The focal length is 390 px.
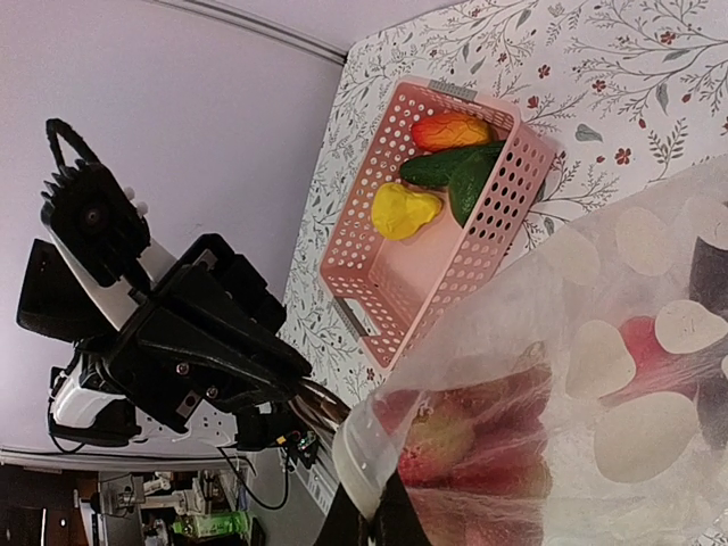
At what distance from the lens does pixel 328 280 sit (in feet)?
1.717

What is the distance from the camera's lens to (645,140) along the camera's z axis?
26.5 cm

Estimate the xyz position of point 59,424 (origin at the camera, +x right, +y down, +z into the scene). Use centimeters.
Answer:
(-37.9, 19.0, 34.9)

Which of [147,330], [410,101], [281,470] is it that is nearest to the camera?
[147,330]

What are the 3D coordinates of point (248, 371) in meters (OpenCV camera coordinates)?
(-0.044, 0.038, 0.139)

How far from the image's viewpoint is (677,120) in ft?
0.782

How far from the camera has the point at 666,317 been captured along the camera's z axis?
8.82 inches

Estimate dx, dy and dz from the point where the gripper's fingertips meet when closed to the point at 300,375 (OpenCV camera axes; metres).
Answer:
(-0.027, -0.012, 0.053)

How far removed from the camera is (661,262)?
23.8 centimetres

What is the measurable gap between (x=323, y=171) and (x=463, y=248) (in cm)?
48.4

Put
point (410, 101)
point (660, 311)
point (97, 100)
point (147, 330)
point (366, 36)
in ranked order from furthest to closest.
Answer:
point (366, 36)
point (97, 100)
point (410, 101)
point (660, 311)
point (147, 330)

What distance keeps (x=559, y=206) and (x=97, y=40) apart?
2.695 ft

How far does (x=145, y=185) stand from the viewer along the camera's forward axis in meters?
0.662

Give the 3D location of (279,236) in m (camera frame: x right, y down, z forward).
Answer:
(-0.190, -0.077, 0.837)

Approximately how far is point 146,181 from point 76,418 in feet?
1.556

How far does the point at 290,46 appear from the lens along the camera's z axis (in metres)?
0.737

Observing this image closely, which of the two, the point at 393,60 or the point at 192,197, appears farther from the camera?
the point at 192,197

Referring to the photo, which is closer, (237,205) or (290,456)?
(290,456)

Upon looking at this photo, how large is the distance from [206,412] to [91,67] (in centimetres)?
67.2

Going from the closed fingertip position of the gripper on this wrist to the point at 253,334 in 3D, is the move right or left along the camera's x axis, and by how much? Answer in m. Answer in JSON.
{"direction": "left", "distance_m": 0.046}

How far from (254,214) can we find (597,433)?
73.8 cm

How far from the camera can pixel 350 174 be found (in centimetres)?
66.3

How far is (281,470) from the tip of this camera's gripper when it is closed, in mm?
777

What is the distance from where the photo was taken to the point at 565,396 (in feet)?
0.794

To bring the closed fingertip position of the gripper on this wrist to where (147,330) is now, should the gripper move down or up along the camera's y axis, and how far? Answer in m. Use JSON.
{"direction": "up", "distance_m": 0.025}

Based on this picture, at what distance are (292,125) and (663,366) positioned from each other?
783 millimetres
